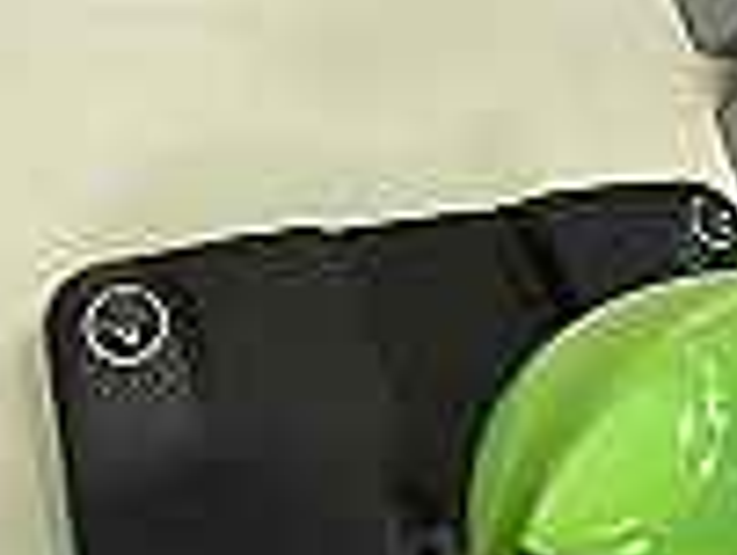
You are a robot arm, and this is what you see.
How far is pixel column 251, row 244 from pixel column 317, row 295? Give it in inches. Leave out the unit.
2.6

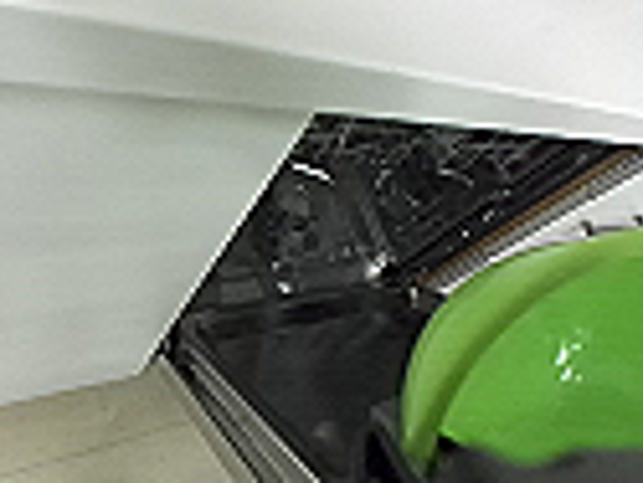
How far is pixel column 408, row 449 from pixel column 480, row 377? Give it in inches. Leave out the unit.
2.3

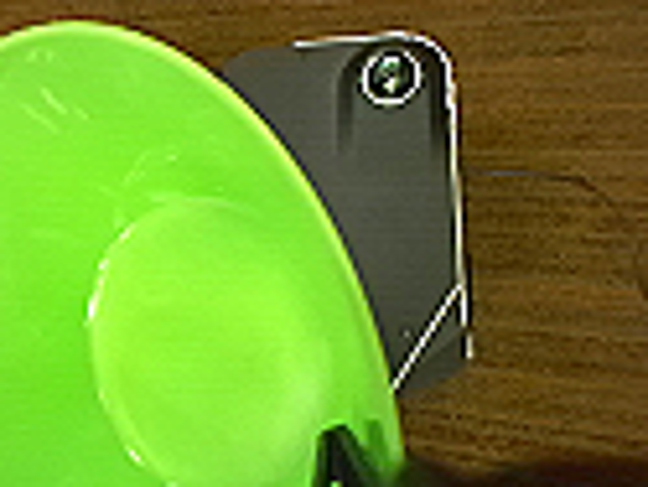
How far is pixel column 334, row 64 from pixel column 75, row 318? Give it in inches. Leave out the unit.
15.3

